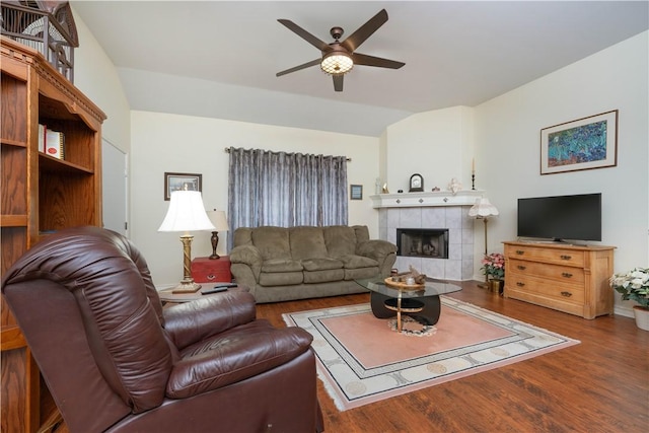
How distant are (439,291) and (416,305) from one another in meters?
0.26

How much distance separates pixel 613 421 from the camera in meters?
1.44

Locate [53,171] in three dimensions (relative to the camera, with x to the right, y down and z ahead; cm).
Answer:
(-180, -30, 182)

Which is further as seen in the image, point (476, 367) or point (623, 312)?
point (623, 312)

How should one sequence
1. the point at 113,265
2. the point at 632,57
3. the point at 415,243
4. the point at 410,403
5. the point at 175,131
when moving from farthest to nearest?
the point at 415,243, the point at 175,131, the point at 632,57, the point at 410,403, the point at 113,265

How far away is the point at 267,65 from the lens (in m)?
3.34

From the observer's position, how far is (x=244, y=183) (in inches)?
173

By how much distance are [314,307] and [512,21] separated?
3.55 meters

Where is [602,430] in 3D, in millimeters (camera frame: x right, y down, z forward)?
(1399, 1076, 1380)

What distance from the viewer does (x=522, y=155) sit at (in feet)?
13.0

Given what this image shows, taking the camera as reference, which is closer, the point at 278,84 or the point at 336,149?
the point at 278,84

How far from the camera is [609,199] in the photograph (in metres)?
3.05

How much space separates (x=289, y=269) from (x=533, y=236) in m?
3.18

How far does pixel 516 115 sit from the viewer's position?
13.1 feet

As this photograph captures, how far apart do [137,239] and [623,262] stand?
19.7ft

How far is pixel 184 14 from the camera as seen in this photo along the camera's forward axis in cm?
247

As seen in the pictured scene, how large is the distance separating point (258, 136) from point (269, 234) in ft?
5.61

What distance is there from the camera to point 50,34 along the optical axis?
62.5 inches

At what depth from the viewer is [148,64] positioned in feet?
10.8

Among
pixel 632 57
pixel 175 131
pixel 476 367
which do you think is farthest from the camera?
pixel 175 131

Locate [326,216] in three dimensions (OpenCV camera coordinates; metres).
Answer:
(0.03, 0.00, 4.90)

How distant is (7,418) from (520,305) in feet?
13.9

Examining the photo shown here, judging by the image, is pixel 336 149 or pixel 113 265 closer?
pixel 113 265
